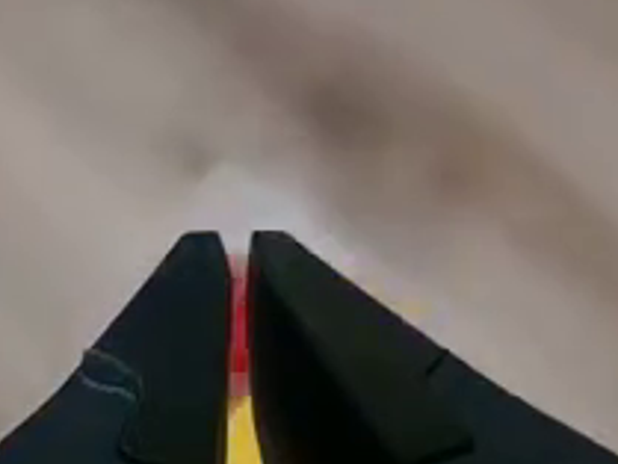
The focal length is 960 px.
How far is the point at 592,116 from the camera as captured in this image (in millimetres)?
294

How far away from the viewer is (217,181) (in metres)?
0.312

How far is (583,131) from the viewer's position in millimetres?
295

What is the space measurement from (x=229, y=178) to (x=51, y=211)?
0.207ft

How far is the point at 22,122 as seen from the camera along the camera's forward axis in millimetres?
319

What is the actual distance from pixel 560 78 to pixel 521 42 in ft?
0.050

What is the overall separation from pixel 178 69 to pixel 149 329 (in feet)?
0.788

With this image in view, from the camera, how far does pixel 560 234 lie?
0.300m

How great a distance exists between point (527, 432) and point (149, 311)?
0.106 ft

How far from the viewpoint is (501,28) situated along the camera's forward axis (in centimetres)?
29.5

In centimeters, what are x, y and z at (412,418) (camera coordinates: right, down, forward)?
(0.7, 1.2, 6.9)

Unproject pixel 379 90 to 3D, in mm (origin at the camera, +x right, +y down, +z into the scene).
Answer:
(21, -44, 302)

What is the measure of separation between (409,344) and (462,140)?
0.226 meters

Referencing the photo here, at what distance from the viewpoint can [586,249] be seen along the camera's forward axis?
0.299 meters

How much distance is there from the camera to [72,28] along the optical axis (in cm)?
31.3

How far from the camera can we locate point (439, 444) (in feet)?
0.215

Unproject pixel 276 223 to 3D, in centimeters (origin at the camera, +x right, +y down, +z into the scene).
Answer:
(-1.2, -0.3, 31.1)
